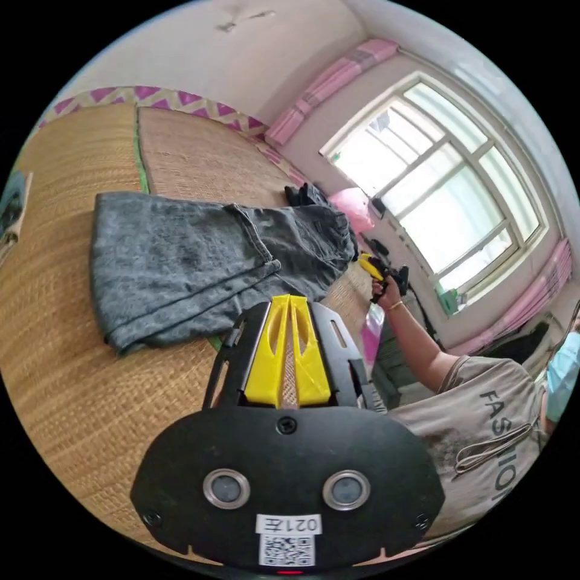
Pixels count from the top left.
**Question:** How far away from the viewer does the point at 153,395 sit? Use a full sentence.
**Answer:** The distance from the camera to the point at 153,395 comes out to 11.1 cm.

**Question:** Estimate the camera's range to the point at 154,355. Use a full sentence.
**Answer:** The depth at the point at 154,355 is 13.3 cm.

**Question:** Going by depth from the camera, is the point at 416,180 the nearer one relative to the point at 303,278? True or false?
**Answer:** False.

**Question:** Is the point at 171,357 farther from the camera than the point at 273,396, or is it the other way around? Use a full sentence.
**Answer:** From the camera's viewpoint, the farther of the point at 171,357 and the point at 273,396 is the point at 171,357.

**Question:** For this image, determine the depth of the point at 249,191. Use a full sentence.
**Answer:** The distance between the lens and the point at 249,191 is 46.3 cm.

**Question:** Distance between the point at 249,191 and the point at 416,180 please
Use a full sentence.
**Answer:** The distance from the point at 249,191 to the point at 416,180 is 147.9 cm.

